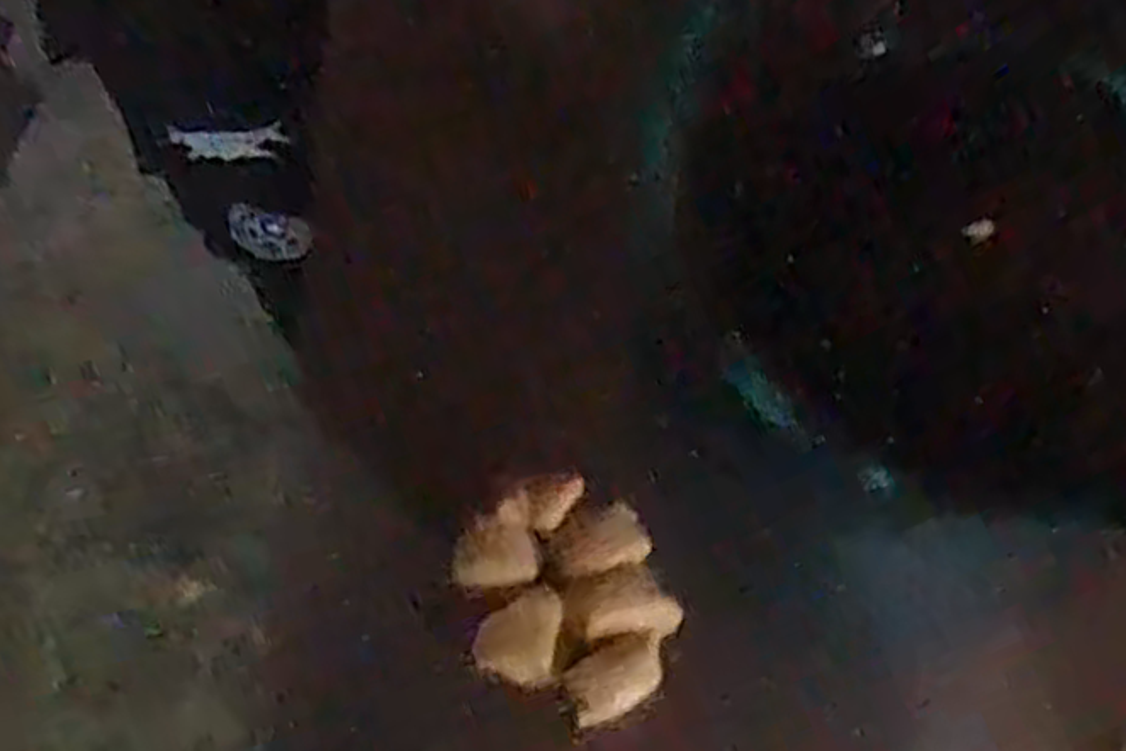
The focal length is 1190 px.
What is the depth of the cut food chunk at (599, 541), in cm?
55.7
